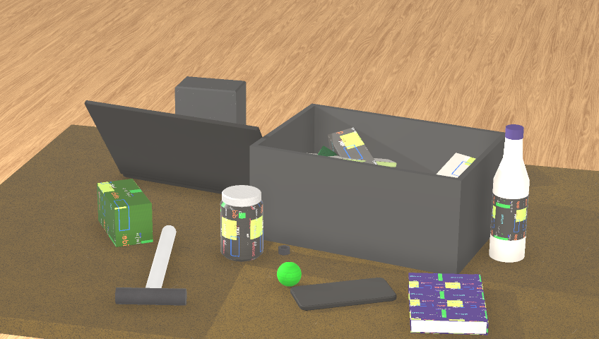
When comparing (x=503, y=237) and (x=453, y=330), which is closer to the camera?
(x=453, y=330)

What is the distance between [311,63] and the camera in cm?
584.2

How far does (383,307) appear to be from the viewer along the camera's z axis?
2336 mm

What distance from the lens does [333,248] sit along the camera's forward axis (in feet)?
8.299

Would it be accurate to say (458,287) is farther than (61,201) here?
No

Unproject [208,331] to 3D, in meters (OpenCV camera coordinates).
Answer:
(-0.139, 0.246, 2.254)

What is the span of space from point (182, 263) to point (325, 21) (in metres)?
4.040

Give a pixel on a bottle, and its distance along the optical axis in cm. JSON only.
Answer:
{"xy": [510, 200], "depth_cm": 246.4}

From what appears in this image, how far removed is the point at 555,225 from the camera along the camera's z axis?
265.5 centimetres

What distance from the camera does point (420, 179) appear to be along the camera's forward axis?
2417 millimetres

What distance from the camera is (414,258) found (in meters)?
2.468

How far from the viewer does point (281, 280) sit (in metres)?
2.390

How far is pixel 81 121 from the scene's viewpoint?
515.7 centimetres

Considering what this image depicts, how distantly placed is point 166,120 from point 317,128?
0.293 m

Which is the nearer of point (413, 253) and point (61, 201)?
point (413, 253)

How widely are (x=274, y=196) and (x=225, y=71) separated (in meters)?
3.217

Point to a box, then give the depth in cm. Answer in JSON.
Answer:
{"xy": [124, 212], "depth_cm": 253.2}

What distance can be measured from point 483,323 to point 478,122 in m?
2.980

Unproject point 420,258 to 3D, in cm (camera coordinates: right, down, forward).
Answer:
(20.1, 14.9, 246.4)
